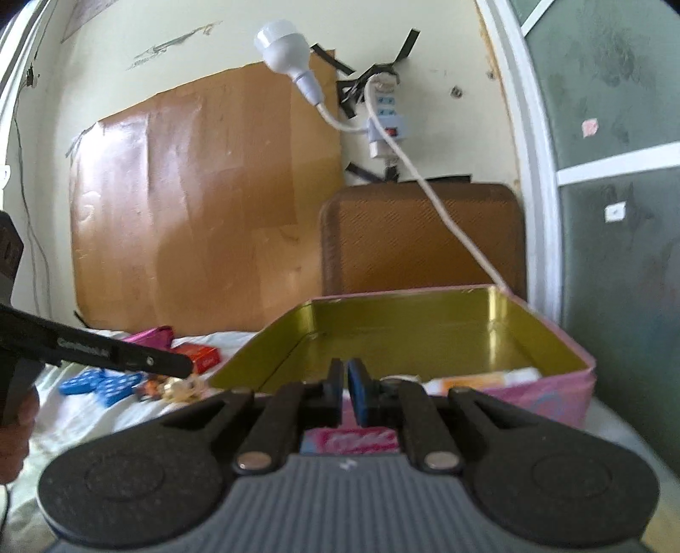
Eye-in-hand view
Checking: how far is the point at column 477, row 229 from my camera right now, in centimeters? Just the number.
51.4
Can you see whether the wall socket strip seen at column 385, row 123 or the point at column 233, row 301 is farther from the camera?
point at column 233, row 301
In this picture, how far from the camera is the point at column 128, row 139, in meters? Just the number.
0.540
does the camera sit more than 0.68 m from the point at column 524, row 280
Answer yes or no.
No
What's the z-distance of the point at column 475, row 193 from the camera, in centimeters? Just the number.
50.5
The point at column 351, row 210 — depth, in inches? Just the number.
20.7
